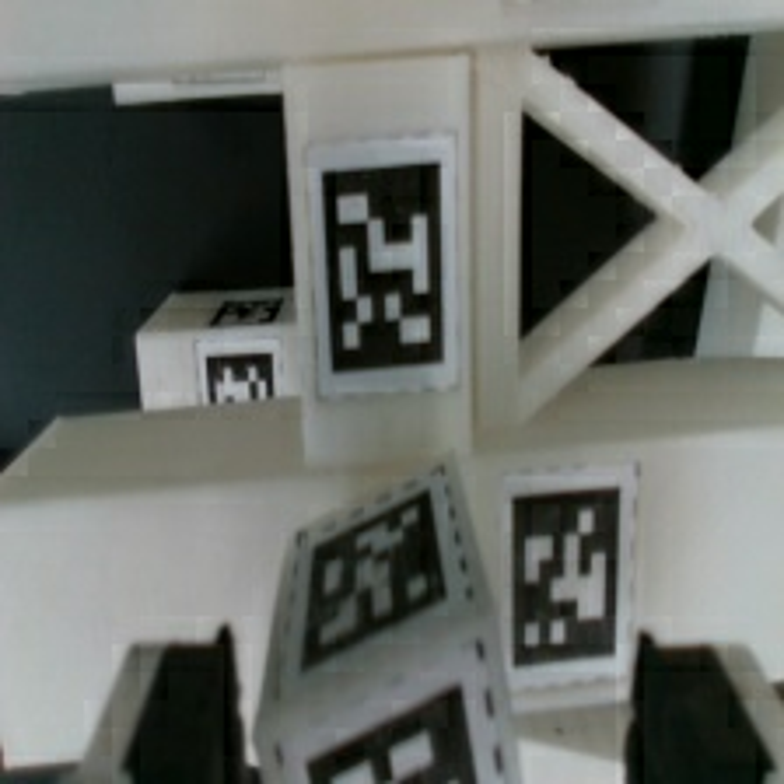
Operator: What width must the gripper clear to close on the square tag at <383, 215>?
Robot: 24 mm
Operator: I want the one farther from the camera, the square tag at <383, 215> or the tagged white block at <386, 656>.
Robot: the square tag
